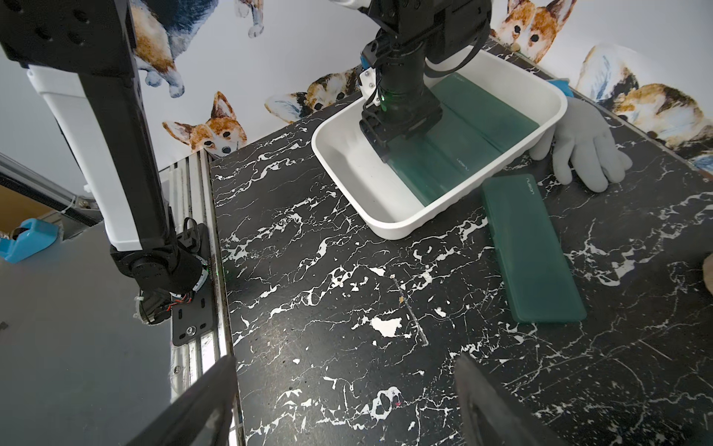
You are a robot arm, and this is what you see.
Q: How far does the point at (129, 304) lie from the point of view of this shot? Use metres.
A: Somewhere near 0.440 metres.
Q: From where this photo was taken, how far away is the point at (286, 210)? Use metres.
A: It's 0.467 metres away.
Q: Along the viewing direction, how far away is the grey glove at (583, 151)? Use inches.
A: Around 14.7 inches.
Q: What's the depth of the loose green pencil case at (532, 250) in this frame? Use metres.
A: Estimated at 0.324 metres.
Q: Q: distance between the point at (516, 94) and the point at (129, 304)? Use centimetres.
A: Somewhere around 75.2 centimetres.
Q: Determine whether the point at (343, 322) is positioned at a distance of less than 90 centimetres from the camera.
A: yes
